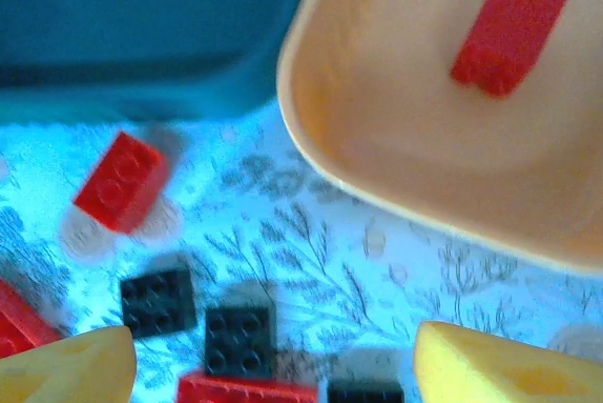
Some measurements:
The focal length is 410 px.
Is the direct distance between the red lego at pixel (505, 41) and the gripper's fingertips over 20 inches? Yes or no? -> No.
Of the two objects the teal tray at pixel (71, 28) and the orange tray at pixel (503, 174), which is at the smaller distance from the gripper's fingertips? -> The orange tray.
